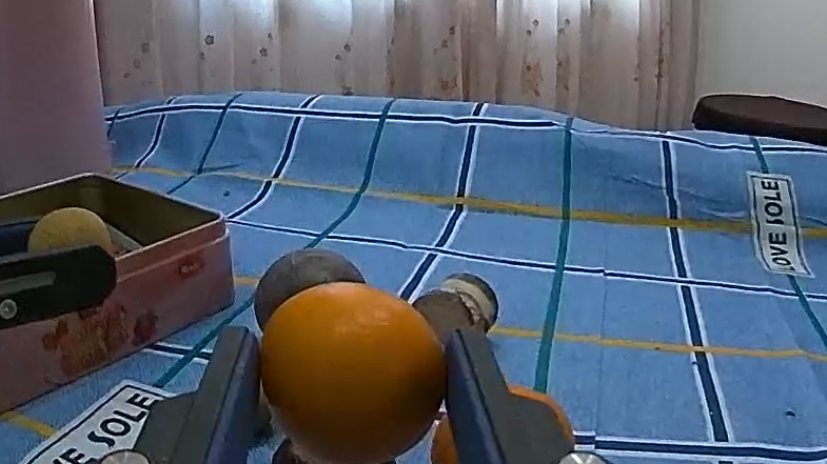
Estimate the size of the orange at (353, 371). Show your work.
Actual size ≈ 3.5 cm
Edges: (309, 288), (398, 455)
Apparent size = sqrt((398 - 309)^2 + (455 - 288)^2) = 189 px
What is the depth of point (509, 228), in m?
0.425
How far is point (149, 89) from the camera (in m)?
1.205
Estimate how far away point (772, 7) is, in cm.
204.5
